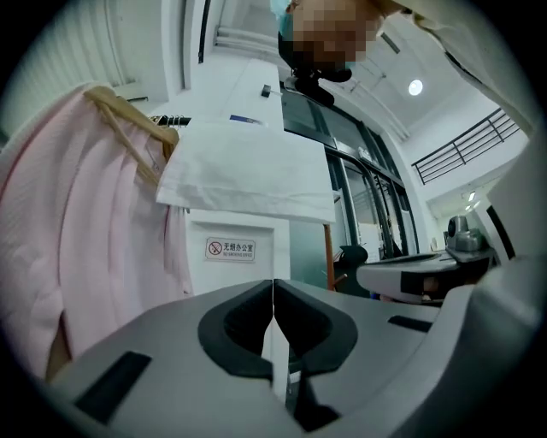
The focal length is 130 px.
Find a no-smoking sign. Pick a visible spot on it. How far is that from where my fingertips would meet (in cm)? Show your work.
Where the fingertips would meet: at (281, 276), depth ≈ 11.0 cm
No-smoking sign: at (231, 248), depth ≈ 62.7 cm
Forward = object depth - fingertip depth = 62.7 - 11.0 = 51.7 cm
Right of the fingertips ≈ -21.5 cm
Down from the fingertips ≈ 10.7 cm
Distance = sqrt(forward^2 + right^2 + down^2) = sqrt(51.7^2 + (-21.5)^2 + 10.7^2) = 57.0 cm
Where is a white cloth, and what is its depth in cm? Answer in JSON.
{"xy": [248, 171], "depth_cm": 27.6}
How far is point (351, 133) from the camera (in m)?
2.394
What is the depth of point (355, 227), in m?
1.287
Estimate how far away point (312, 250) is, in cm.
114.4
